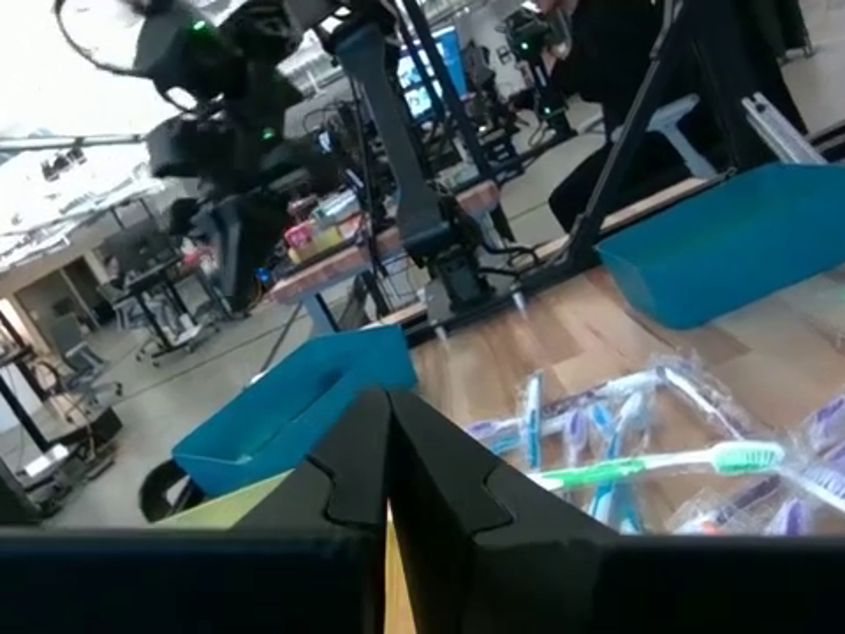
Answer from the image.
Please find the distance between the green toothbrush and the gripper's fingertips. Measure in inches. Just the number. 11.9
